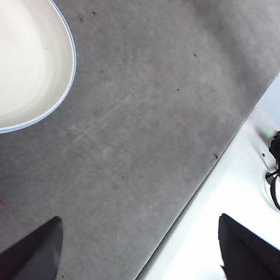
Of the two, point (x=53, y=240) and point (x=59, y=165), which is closest to the camera?

point (x=53, y=240)

What's the distance between point (x=113, y=148) and point (x=38, y=179) (centimeters)? A rough figure will do. Number only.

9

Along the viewing direction, how far away is point (x=254, y=71) (centimeters)? A rough figure will do. Number only.

58

